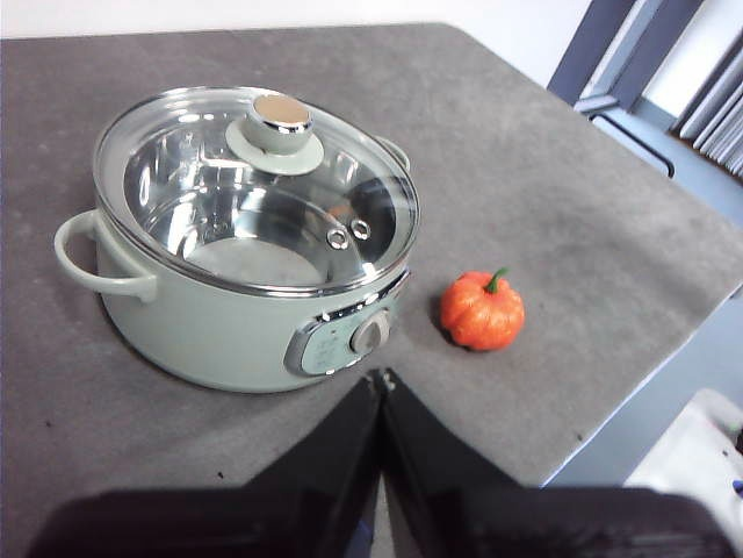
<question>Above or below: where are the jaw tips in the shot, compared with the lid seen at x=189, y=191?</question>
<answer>Below.</answer>
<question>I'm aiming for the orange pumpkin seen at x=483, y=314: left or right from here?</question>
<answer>Right.</answer>
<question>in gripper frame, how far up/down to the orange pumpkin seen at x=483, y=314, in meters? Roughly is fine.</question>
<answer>0.13 metres down.</answer>
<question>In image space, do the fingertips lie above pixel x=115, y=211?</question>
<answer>No.</answer>
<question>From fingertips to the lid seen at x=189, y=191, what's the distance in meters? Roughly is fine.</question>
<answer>0.37 metres.</answer>
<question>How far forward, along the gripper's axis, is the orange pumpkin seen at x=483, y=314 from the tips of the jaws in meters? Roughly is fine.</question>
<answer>0.34 metres.</answer>
